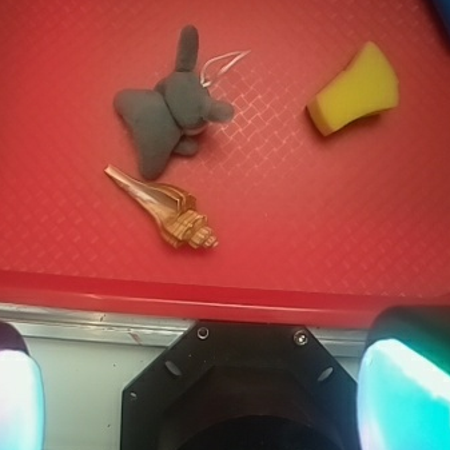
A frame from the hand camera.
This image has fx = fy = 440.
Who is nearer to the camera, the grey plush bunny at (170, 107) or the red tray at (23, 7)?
the grey plush bunny
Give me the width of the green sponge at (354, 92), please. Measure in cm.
3.3 cm
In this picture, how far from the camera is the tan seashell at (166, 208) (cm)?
26.8 cm
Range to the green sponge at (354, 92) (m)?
0.266 m
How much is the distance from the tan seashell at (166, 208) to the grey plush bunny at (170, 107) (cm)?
6.1 cm
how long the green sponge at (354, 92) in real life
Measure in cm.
6.0 cm
